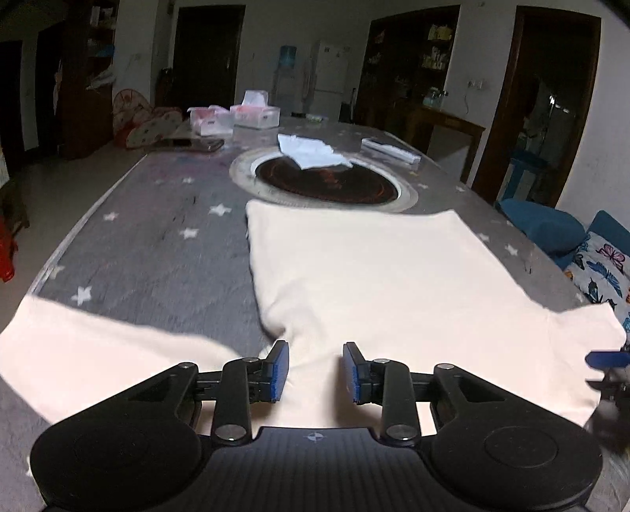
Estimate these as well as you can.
- distance camera to the shirt at (x=374, y=276): 0.25 m.
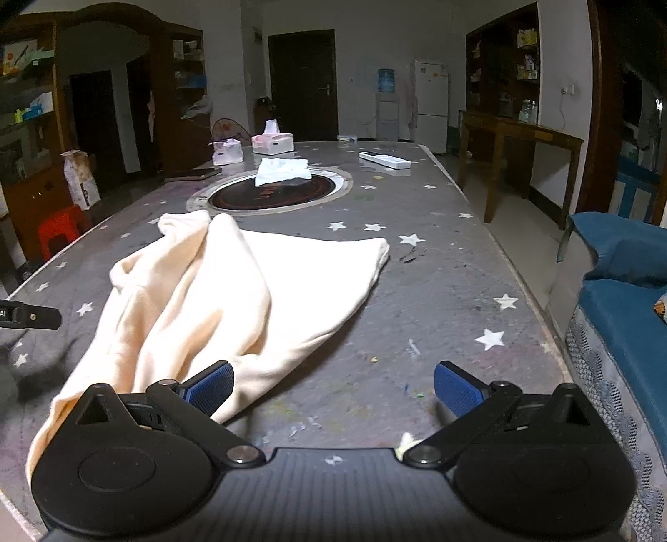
- distance camera to the spot at pixel (x=398, y=114): 4.14 m.
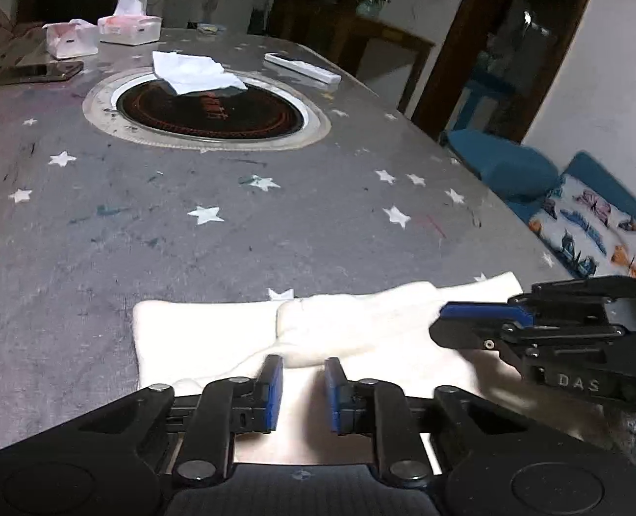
- distance camera to the grey star-print table at (x=203, y=207): 0.25 m.
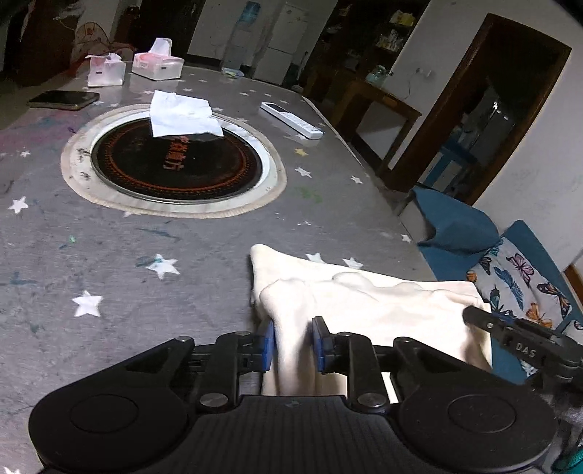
- distance camera to the cream-white garment at (x=383, y=306): 0.21 m.
